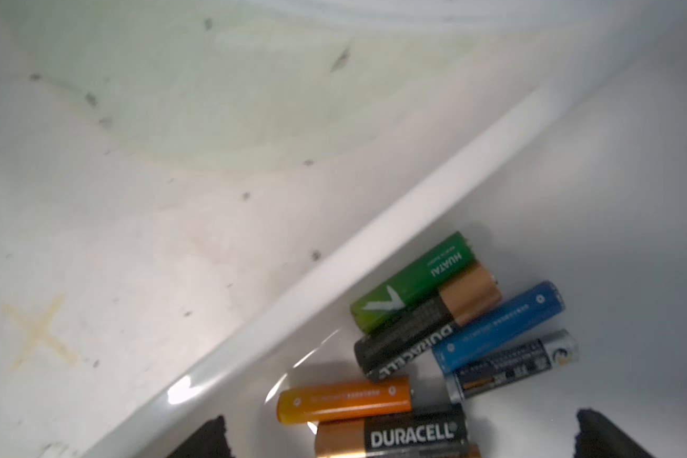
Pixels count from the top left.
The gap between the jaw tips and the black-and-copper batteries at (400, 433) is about 21mm.
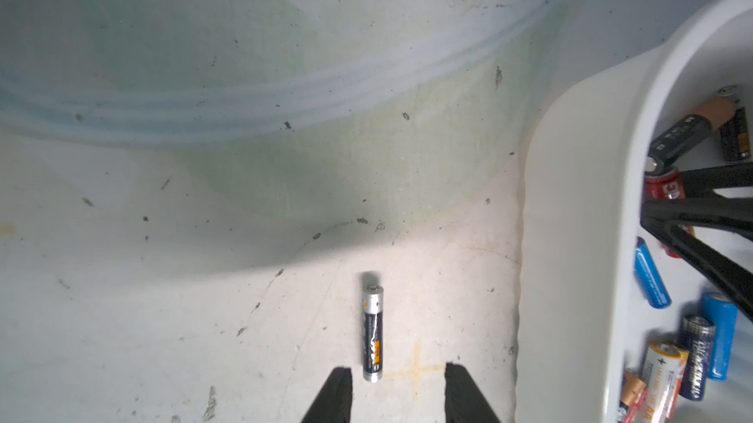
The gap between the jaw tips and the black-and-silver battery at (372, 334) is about 41mm.
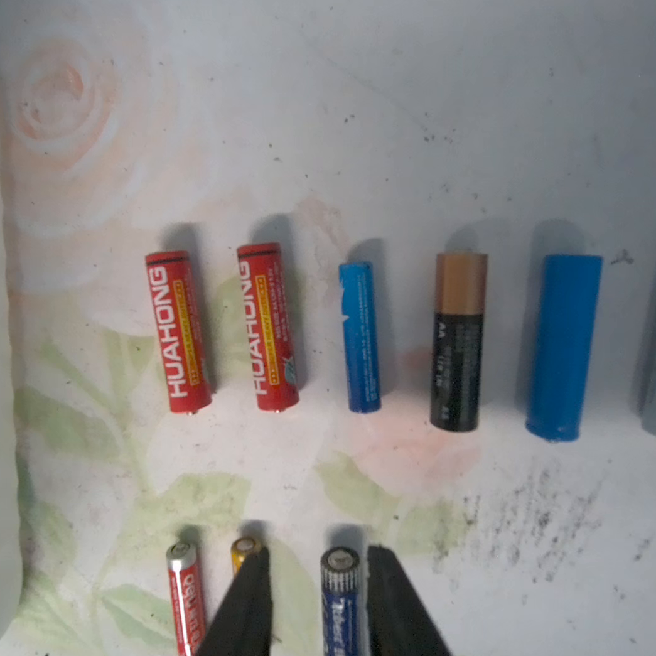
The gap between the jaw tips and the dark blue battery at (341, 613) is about 59mm.
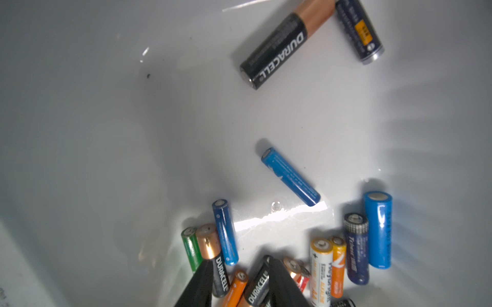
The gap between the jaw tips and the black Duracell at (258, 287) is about 44mm.
